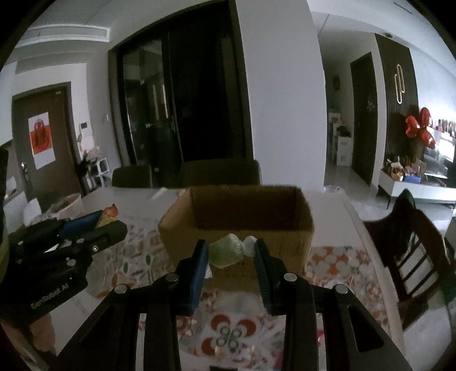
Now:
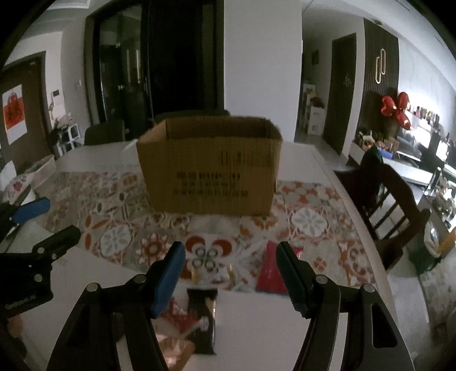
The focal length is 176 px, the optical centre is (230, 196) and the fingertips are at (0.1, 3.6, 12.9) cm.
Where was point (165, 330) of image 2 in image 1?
out of view
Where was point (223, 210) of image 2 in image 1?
[249, 288]
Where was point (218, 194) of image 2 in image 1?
[245, 277]
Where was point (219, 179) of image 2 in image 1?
[246, 266]
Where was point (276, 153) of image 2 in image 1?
[306, 243]
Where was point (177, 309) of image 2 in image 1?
out of view
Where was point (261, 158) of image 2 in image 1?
[290, 249]
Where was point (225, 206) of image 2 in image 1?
[251, 286]
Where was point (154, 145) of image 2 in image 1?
[177, 231]
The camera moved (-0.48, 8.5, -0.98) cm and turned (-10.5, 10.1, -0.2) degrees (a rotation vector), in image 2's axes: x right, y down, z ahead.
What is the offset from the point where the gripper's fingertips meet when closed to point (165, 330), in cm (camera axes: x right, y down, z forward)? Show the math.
Match in image 1: out of view, so can't triangulate
Depth by eye: about 14.7 cm
Right of the camera: about -7.5 cm
Down from the camera: about 15.2 cm
From the fingertips = (right, down, depth) - fingertips = (-7.5, 15.2, 14.7) - (0.1, 3.6, 12.9) = (-7.6, 11.6, 1.8) cm
If I closed now, would that point be between the fingertips? no
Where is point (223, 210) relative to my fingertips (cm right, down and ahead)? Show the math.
Match in image 1: (249, 288)
Lens distortion: too large to triangulate
Depth by eye: about 31.7 cm
Right of the camera = (x - centre x) * depth / focal length = (223 - 230) * 31.7 / 176 = -1.3 cm
Down from the camera = (y - centre y) * depth / focal length = (210 - 196) * 31.7 / 176 = 2.5 cm
From the fingertips = (right, down, depth) - fingertips = (-1.3, 2.5, 31.7) - (0.1, 3.6, 12.9) = (-1.4, -1.1, 18.8) cm
If I closed now, would that point be between the fingertips? no
